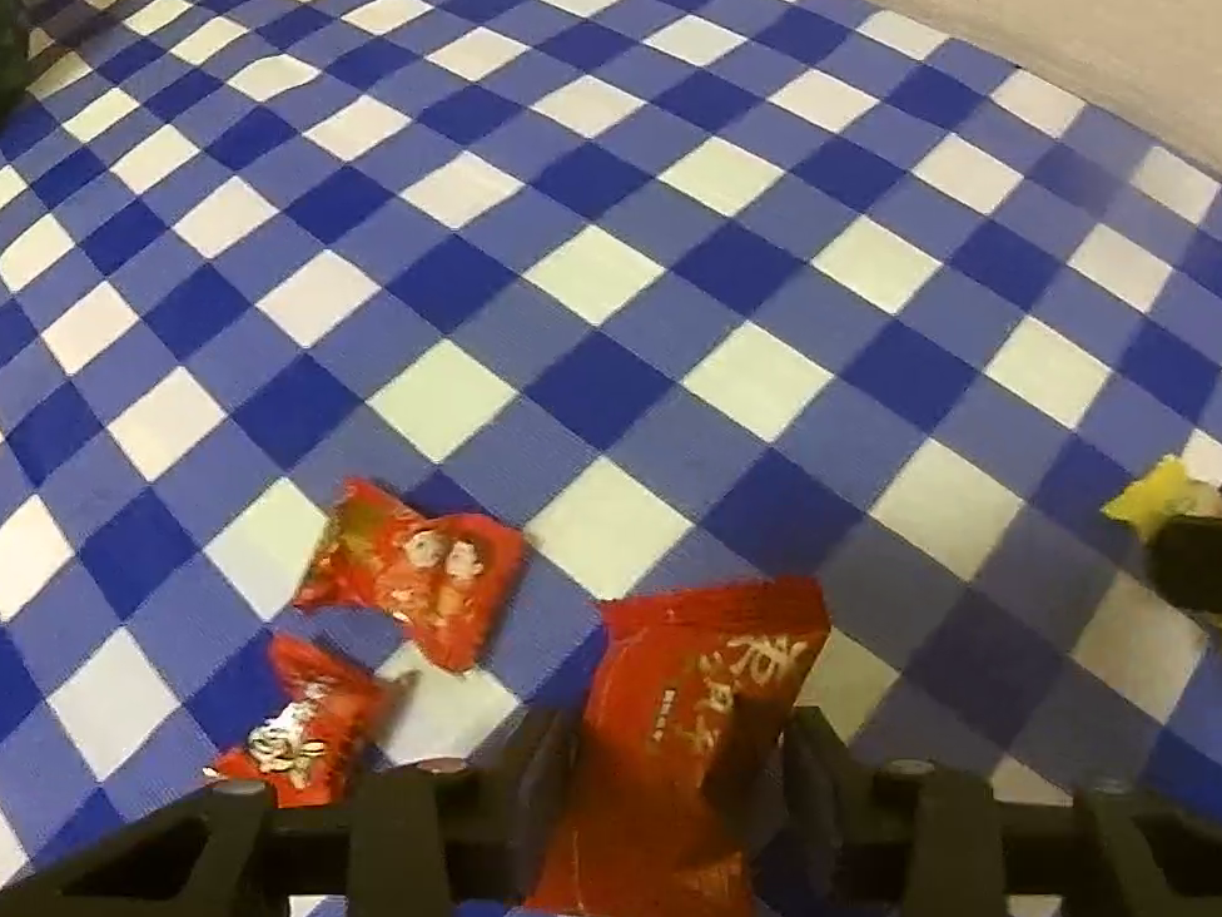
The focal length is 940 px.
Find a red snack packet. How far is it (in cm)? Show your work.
Pixel: (700, 675)
Endpoints: (584, 721), (762, 764)
Span in pixels = sqrt((762 - 584)**2 + (764 - 721)**2) = 183 px
True span ~ 2.9 cm
Distance = focal length * true span / span in pixels = 940 * 2.9 / 183 = 14.9 cm
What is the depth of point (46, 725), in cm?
17.9
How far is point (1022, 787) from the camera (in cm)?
17.8
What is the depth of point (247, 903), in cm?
7.3
